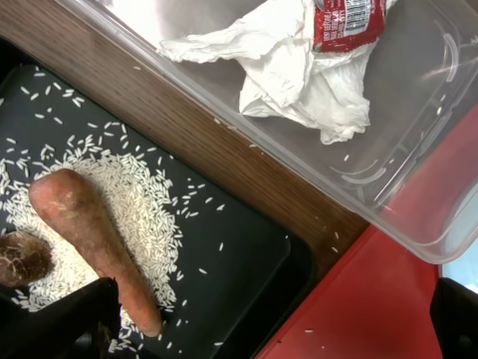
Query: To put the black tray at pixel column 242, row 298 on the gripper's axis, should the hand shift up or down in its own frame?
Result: Move down.
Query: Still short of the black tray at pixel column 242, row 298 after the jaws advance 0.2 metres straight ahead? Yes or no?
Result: no
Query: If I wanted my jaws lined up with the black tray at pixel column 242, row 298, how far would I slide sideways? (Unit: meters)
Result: Around 0.029 metres left.
